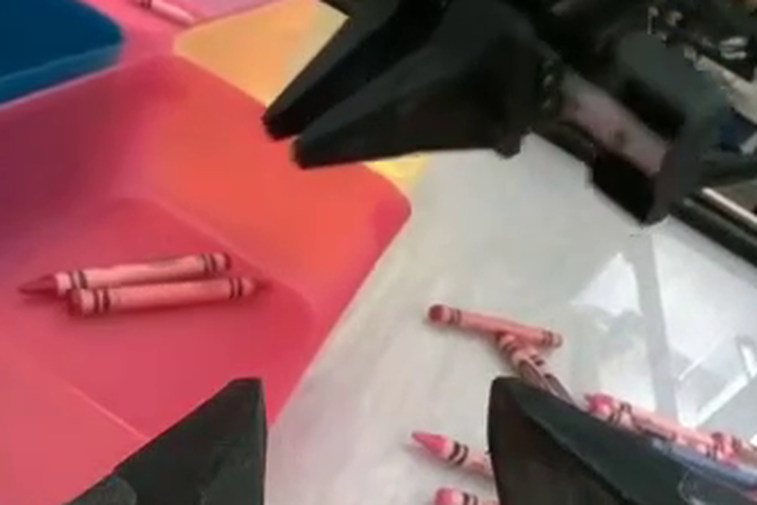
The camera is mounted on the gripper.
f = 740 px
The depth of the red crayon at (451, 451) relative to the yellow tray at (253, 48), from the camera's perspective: closer.
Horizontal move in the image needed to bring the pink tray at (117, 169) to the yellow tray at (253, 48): right.
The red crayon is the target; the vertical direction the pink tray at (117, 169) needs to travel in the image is down.
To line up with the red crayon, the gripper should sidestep right.
